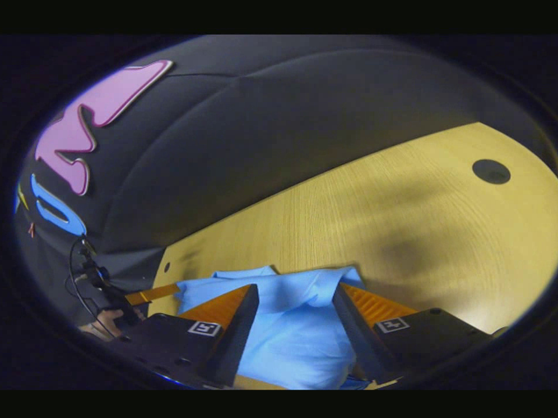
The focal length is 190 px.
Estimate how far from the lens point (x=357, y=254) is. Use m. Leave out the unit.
0.208
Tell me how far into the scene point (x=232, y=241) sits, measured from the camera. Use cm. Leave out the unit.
43.1
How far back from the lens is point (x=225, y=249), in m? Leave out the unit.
0.425
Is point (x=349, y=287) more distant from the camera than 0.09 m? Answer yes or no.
yes
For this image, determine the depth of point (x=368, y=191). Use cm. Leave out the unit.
26.5
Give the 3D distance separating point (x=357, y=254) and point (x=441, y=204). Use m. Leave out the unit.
0.133
